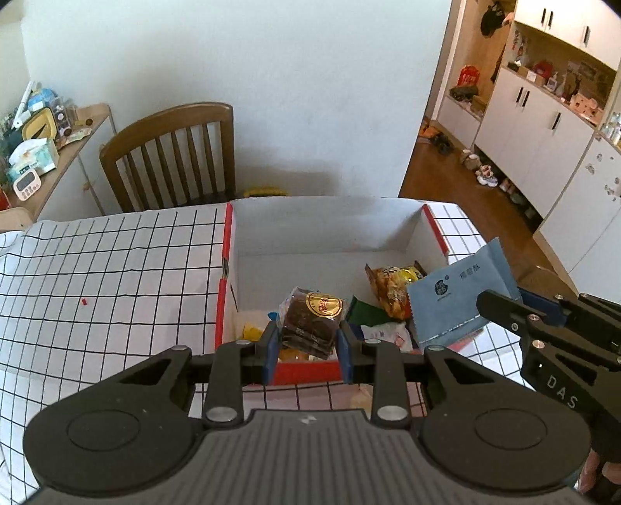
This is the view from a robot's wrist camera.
Which is the more faraway one, the point at (465,100) or the point at (337,263)?
the point at (465,100)
Camera distance of the point at (517,203)?
approx. 191.9 cm
is the point at (172,169) nearer to camera compared to the point at (455,466)
(Y/N)
N
Of the two, the point at (408,332) and the point at (104,261), which is closest to the camera?
the point at (408,332)
